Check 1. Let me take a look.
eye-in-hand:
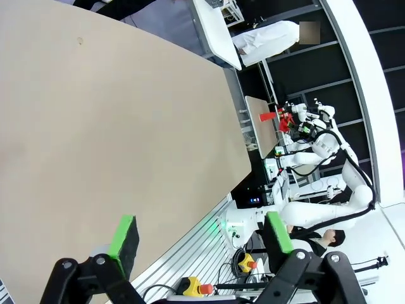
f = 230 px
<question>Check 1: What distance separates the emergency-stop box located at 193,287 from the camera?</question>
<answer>About 662 mm.</answer>
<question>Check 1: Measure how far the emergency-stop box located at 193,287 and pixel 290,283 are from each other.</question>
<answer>About 696 mm.</answer>
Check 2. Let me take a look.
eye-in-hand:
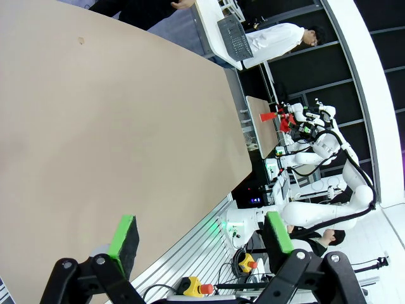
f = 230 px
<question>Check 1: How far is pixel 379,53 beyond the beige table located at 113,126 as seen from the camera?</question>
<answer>About 2624 mm.</answer>
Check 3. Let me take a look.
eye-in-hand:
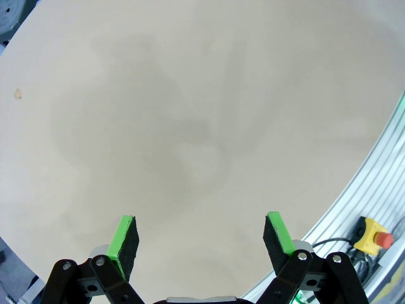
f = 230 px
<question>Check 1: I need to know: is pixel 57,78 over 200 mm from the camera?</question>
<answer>Yes.</answer>
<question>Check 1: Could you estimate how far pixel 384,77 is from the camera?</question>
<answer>About 3172 mm.</answer>
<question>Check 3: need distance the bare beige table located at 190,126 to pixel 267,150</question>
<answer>About 108 mm.</answer>
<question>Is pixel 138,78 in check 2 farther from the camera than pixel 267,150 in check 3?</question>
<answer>Yes.</answer>
